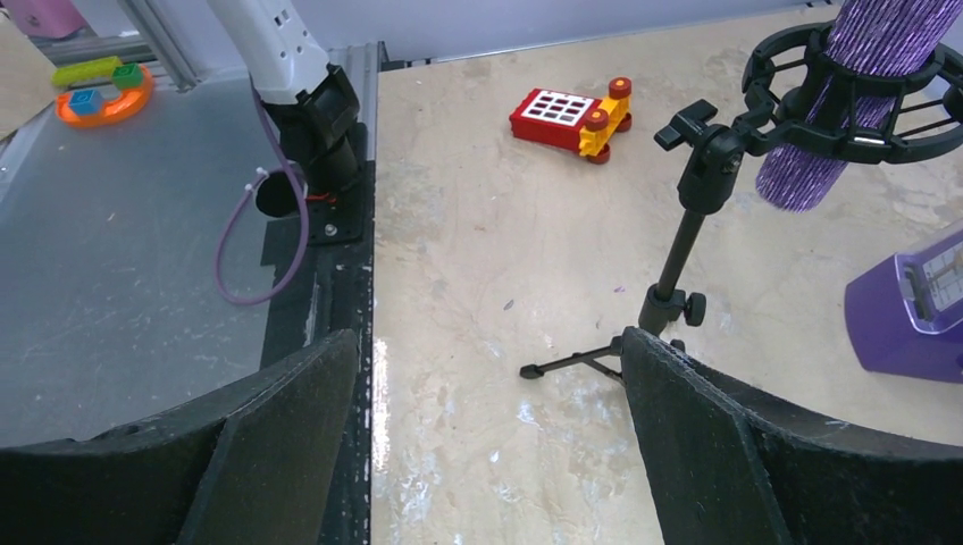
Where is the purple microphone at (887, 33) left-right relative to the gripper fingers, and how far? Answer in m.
right: 0.158

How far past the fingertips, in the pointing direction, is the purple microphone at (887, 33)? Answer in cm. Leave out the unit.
11.8

